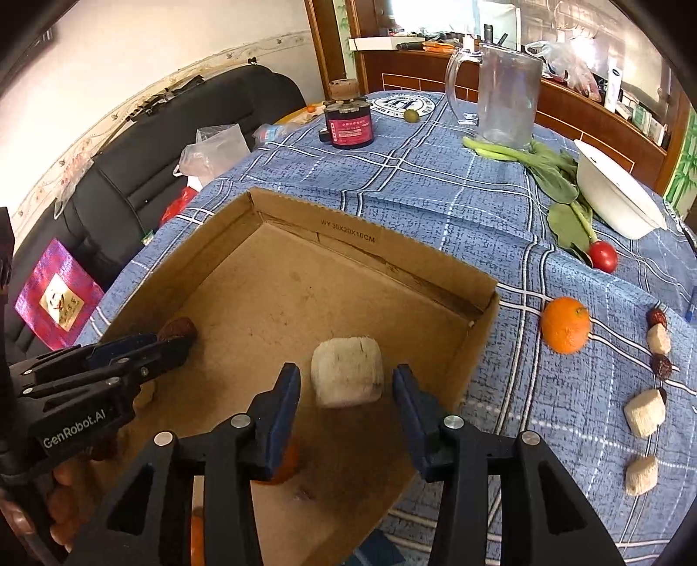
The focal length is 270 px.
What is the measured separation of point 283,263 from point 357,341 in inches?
4.01

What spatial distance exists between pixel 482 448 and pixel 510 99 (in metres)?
0.343

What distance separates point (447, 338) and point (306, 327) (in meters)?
0.085

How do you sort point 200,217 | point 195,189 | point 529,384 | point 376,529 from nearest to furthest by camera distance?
point 376,529 → point 529,384 → point 200,217 → point 195,189

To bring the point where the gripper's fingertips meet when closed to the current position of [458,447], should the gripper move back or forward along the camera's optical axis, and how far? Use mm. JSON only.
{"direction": "back", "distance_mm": 65}

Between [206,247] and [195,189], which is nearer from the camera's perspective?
[206,247]

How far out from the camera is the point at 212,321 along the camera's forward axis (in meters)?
0.176

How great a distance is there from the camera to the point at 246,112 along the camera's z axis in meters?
0.831

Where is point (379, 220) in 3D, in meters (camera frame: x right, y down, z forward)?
(0.028, -0.065, 0.208)

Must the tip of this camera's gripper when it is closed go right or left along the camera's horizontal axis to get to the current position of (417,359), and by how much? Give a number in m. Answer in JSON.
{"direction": "right", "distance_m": 0.039}

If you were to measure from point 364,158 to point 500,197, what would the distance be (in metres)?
0.151

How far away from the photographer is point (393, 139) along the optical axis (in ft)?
0.968

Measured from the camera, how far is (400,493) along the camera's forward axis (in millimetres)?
79

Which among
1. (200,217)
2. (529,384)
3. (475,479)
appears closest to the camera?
(475,479)

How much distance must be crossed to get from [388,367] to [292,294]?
81 millimetres

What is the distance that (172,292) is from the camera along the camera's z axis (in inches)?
7.18

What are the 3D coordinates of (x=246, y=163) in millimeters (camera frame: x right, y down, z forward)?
(-125, -176, 294)

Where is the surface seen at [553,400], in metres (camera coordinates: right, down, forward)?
(0.123, 0.059, 0.114)

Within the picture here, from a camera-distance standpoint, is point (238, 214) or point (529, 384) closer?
point (529, 384)

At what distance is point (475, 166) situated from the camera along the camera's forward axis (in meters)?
0.244

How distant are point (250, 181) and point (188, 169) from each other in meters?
0.470

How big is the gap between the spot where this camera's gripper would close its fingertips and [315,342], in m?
0.035

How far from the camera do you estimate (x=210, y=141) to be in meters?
0.545

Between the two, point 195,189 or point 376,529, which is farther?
point 195,189

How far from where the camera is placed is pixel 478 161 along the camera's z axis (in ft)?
0.822

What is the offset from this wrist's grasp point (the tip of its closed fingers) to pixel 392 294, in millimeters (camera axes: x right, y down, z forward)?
(29, -40, 39)

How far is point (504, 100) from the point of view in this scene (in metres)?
0.203
